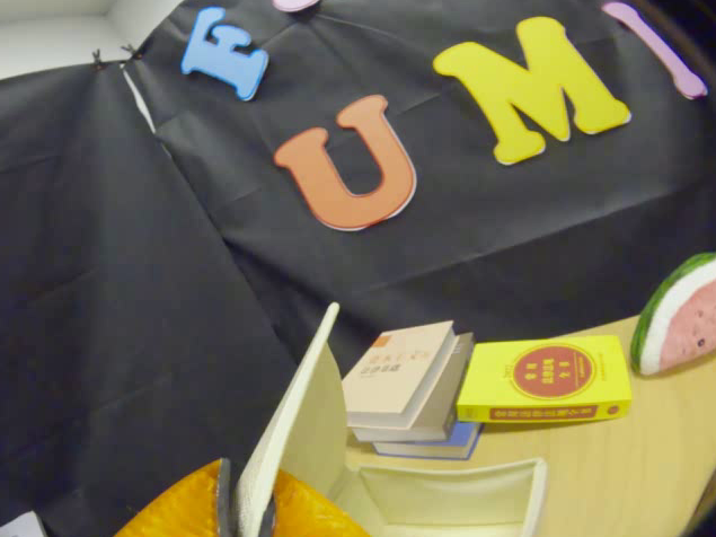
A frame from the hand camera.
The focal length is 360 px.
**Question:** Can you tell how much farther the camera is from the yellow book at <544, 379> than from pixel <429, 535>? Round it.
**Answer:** roughly 6 in

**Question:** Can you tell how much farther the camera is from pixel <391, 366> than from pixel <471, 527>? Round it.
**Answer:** roughly 14 in

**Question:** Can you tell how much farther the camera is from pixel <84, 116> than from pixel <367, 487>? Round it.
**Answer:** roughly 19 in

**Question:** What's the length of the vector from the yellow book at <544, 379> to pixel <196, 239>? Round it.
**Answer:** roughly 37 in

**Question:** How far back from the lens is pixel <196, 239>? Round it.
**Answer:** roughly 38 in

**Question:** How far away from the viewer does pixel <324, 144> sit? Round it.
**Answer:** roughly 34 in

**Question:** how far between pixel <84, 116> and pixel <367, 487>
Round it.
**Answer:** roughly 50 in

